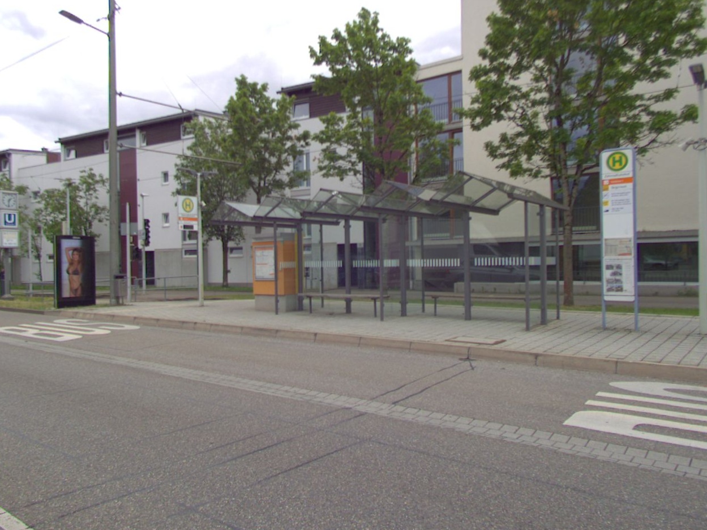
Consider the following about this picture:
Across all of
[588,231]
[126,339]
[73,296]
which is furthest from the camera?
[588,231]

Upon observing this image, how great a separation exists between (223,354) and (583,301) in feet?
49.3

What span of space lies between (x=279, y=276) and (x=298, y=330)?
3451mm

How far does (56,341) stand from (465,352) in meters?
8.48

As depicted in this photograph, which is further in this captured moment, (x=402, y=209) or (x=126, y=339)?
(x=402, y=209)

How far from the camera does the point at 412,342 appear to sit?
9399 millimetres

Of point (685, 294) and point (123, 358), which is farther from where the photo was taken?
point (685, 294)

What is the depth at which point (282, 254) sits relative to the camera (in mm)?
14215

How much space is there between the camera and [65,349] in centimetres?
1041

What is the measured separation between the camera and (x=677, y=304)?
61.9 feet

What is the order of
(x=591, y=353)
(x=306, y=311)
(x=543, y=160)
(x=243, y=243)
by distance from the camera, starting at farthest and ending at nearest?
(x=243, y=243) → (x=543, y=160) → (x=306, y=311) → (x=591, y=353)

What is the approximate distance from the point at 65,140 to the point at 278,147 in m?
25.8

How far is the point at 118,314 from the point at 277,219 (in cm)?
530

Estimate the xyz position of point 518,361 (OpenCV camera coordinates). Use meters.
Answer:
(2.30, 1.32, 8.32)

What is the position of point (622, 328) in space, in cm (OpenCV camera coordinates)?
(456, 107, 1026)

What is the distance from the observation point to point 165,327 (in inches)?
513

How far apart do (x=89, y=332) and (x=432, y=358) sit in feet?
27.5

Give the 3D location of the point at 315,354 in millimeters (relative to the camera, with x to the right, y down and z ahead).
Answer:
(-640, 1438, 9306)

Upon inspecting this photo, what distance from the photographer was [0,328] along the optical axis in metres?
14.1

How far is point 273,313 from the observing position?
14299mm

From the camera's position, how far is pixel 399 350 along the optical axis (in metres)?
9.42

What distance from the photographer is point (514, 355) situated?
8398 millimetres

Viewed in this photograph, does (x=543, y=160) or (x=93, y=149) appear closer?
(x=543, y=160)
